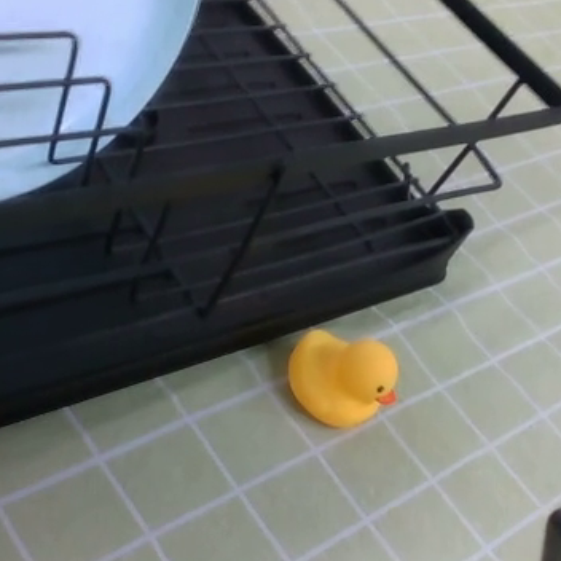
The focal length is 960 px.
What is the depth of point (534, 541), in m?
0.474
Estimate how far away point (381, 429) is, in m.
0.485
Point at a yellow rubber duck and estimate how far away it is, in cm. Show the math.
Location: (341, 380)
Endpoints: (288, 371), (393, 391)
Size in pixels = sqrt((393 - 288)^2 + (391 - 371)^2) = 107 px
Actual size: about 5.2 cm
Depth = focal length * actual size / size in pixels = 960 * 5.2 / 107 = 46.7 cm
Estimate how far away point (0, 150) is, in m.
0.437
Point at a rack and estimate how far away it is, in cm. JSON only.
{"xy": [160, 295], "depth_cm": 45.4}
